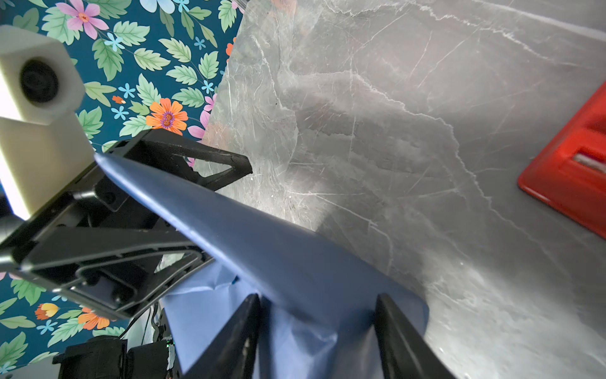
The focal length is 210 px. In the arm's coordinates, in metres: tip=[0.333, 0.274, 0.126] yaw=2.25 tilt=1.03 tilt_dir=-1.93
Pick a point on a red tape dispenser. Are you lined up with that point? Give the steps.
Red tape dispenser: at (562, 178)
Going straight down, the gripper lands at: (315, 303)
Offset right in the image ≈ 0.099 m
Offset up in the image ≈ 0.050 m
Image right, in the arm's axes = (cos(yaw), sin(yaw)) = (cos(2.25), sin(2.25)) = (-0.628, 0.778)
Image up, in the arm's axes = (-sin(yaw), cos(yaw)) = (-0.778, -0.628)
Move = offset right × image right + offset up × image up = 0.099 × (-0.628, 0.778) + 0.050 × (-0.778, -0.628) = (-0.101, 0.046) m
Target = tip + move = (0.333, 0.274) + (-0.101, 0.046) = (0.232, 0.320) m
Length of the move = √((-0.101)² + 0.046²) = 0.111 m
Lined up (within 0.02 m)? 0.111 ≥ 0.02, so no
